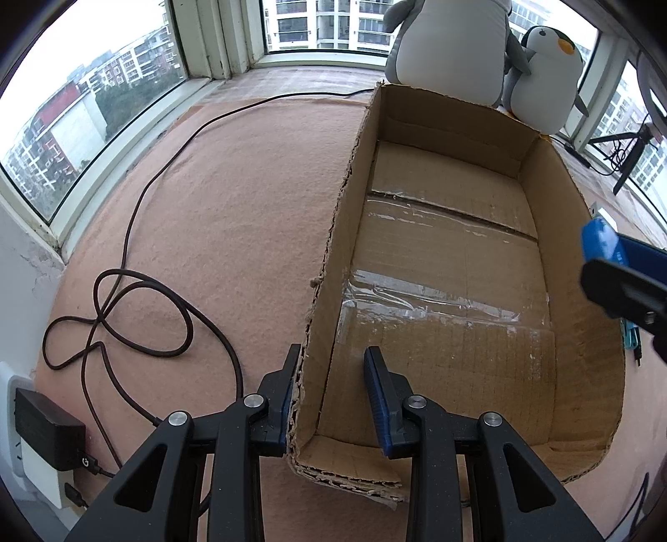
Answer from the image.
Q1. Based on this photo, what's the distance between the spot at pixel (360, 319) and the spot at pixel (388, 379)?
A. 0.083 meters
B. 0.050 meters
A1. B

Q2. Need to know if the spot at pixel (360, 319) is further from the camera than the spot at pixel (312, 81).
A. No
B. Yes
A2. A

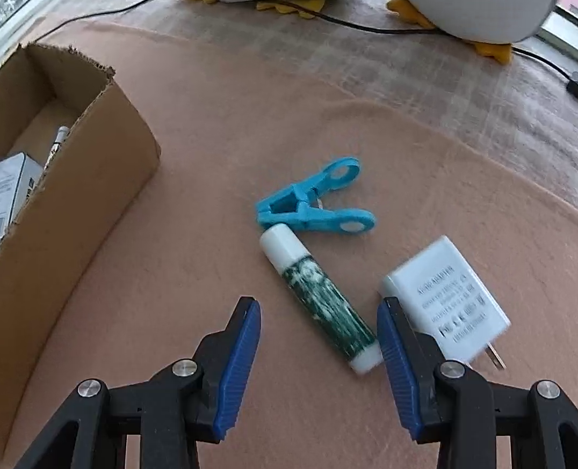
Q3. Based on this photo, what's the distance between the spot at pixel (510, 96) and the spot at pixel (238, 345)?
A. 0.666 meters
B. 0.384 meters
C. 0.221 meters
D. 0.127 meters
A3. C

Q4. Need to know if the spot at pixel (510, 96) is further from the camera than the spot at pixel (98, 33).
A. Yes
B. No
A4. B

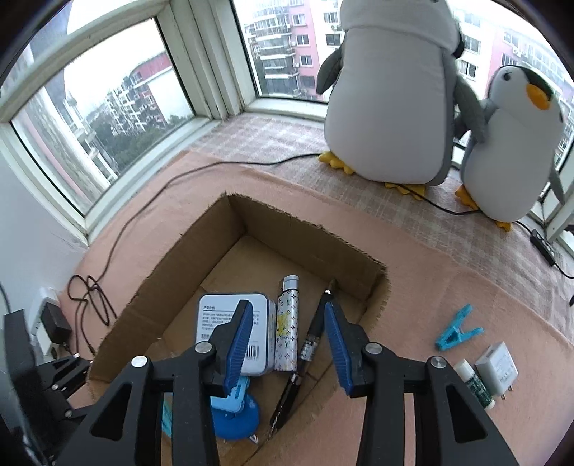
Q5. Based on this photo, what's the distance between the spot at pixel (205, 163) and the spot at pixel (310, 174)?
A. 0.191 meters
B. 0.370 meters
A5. A

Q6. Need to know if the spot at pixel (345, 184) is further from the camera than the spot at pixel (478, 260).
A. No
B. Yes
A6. B

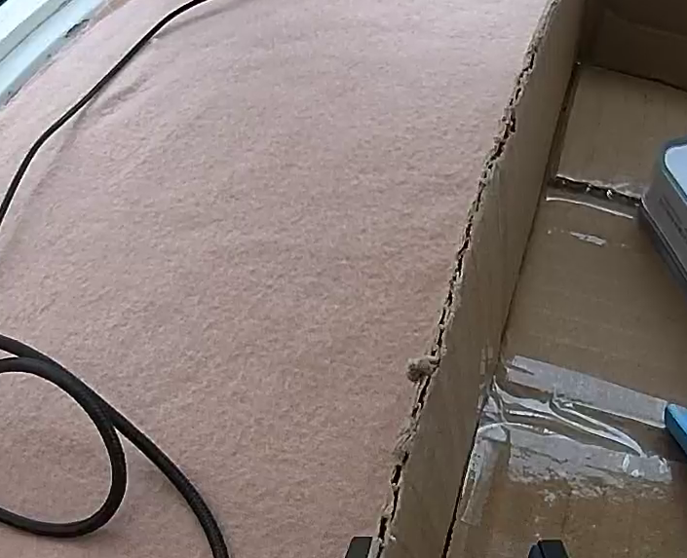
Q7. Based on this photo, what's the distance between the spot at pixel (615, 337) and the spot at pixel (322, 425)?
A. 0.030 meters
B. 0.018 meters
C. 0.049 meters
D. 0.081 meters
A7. D

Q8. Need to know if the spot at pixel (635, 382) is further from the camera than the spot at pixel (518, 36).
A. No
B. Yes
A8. A

